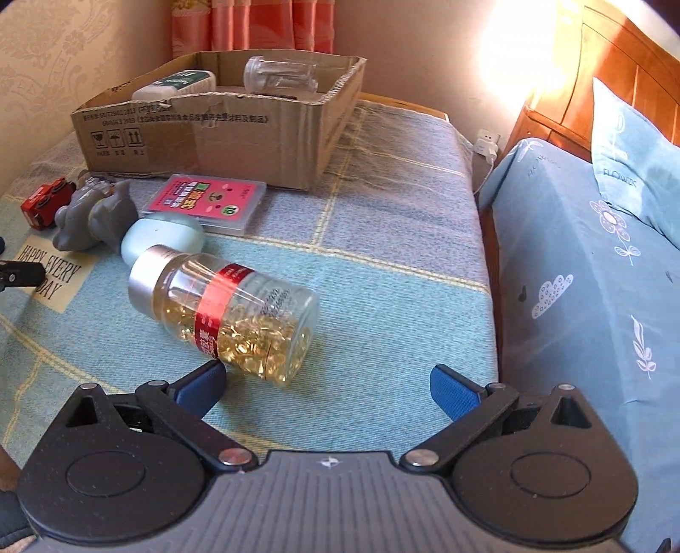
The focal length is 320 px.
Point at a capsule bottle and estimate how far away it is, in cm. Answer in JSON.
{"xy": [225, 313], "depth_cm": 12.4}
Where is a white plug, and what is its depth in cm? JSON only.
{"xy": [487, 145], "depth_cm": 98.3}
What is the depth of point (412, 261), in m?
0.21
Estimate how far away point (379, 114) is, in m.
0.37
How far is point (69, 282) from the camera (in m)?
0.17
